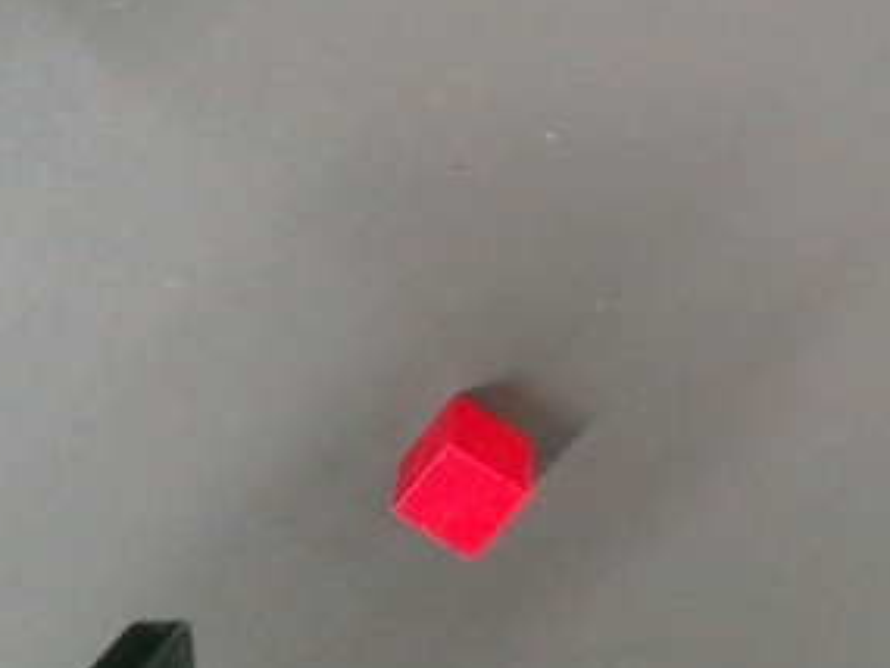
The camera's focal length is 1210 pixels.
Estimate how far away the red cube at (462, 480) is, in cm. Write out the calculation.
Actual size ~ 4.6 cm
Opposite edges: (428, 532), (501, 423)
Size in the image = sqrt((501 - 428)**2 + (532 - 423)**2) = 131 px
Depth = focal length * actual size / size in the image = 1210 * 4.6 / 131 = 42.5 cm
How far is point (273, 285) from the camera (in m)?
0.426
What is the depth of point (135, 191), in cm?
41.1
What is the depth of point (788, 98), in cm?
42.2
